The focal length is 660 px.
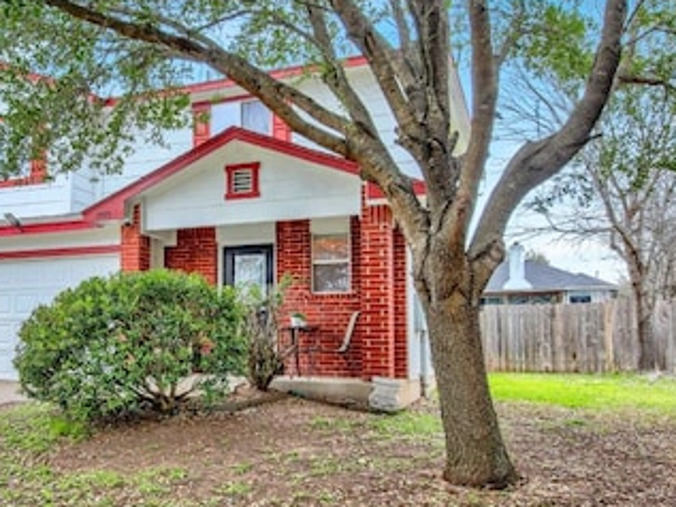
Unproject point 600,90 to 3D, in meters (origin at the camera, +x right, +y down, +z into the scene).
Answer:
(1.91, -1.21, 5.56)

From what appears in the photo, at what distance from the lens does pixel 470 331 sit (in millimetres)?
5326

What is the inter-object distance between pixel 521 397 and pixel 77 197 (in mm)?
8750

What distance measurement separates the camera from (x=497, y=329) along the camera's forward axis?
61.4 ft

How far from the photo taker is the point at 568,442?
288 inches

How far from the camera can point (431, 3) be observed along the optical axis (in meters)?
5.70

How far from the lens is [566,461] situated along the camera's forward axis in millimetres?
6354

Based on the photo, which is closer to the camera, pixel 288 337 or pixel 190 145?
pixel 288 337

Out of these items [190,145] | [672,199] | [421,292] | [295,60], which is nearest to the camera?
[421,292]

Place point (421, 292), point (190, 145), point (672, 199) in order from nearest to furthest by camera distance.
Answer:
1. point (421, 292)
2. point (190, 145)
3. point (672, 199)

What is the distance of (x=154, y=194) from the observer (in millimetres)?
10143

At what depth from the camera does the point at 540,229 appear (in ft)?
60.7

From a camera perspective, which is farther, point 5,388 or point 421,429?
point 5,388

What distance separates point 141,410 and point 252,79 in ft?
12.1

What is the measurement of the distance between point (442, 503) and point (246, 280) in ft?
21.6

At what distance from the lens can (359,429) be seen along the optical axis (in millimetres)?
7172

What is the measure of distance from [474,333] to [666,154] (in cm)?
320

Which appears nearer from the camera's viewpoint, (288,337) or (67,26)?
(67,26)

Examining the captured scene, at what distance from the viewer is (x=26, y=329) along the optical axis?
262 inches

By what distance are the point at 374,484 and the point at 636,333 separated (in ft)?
45.7

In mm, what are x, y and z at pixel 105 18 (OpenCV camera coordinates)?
(-1959, -1984, 5413)

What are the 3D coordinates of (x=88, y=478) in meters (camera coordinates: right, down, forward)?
(-2.06, 1.87, 5.11)

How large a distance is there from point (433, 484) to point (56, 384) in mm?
3696
